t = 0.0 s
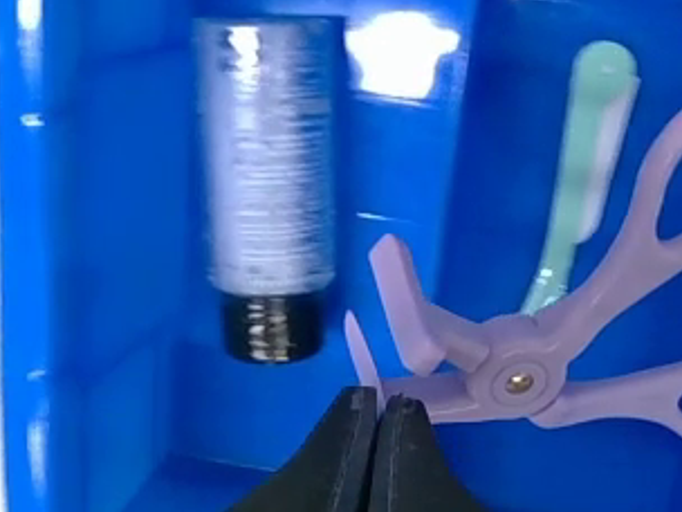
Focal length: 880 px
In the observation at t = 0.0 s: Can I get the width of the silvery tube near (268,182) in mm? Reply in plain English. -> For the silvery tube near (268,182), the width is 34 mm.
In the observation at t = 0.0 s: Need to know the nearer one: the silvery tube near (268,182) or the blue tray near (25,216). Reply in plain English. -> Between the blue tray near (25,216) and the silvery tube near (268,182), the nearer to the camera turns out to be the blue tray.
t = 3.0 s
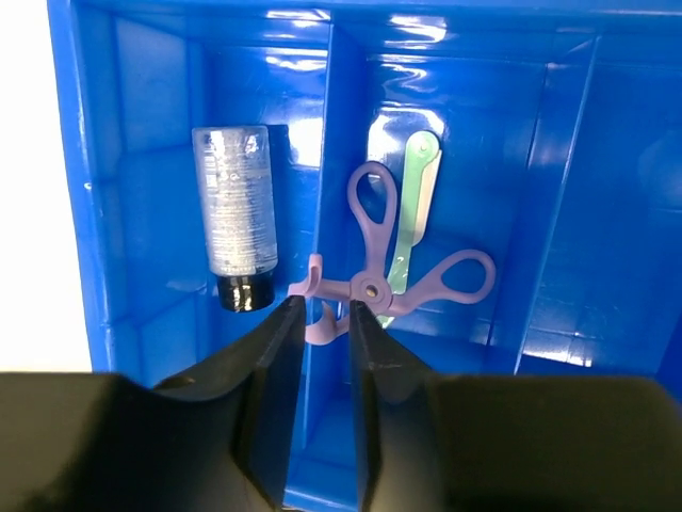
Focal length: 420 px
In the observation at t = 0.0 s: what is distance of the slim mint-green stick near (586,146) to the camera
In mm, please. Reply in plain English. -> Relative to the camera, the slim mint-green stick near (586,146) sits at a depth of 242 mm.
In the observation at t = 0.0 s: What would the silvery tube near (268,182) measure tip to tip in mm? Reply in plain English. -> The object referred to as the silvery tube near (268,182) is roughly 89 mm long.
